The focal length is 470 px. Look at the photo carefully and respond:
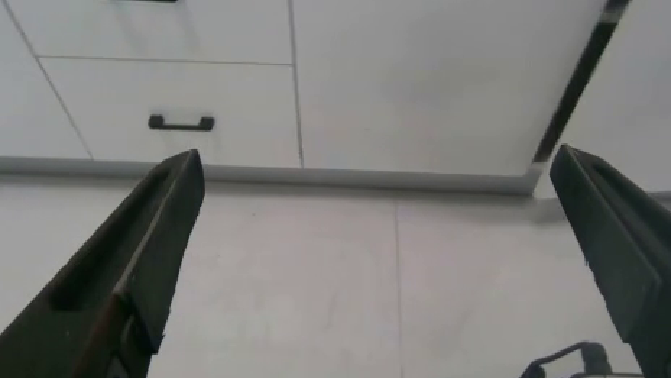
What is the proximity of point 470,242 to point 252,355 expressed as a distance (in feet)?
1.393

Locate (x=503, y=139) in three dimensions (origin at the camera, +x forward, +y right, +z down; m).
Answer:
(0.760, 0.271, -0.079)

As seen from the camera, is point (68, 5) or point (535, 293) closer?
point (68, 5)

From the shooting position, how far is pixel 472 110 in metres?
0.712

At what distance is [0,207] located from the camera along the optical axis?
0.882 m

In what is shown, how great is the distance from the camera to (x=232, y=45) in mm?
640

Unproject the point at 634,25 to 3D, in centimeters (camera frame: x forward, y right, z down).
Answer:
(59.4, 38.2, -20.9)

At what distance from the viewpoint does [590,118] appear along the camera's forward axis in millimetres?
716

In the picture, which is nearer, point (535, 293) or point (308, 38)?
point (308, 38)

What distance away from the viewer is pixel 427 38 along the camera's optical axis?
619 mm

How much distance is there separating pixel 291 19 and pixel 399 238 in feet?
1.425

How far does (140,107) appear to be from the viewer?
2.409 ft

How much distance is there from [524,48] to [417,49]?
14.2 cm

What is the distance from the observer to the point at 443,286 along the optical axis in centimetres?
80.6

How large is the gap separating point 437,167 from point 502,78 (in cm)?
20.0

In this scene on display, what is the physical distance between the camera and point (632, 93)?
676 mm

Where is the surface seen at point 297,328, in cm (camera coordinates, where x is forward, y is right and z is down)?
(75.4, -6.0, 22.0)

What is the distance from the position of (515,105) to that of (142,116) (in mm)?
573

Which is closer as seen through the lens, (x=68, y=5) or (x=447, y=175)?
(x=68, y=5)

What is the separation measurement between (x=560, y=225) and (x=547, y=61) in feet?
1.242

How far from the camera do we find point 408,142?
2.525ft
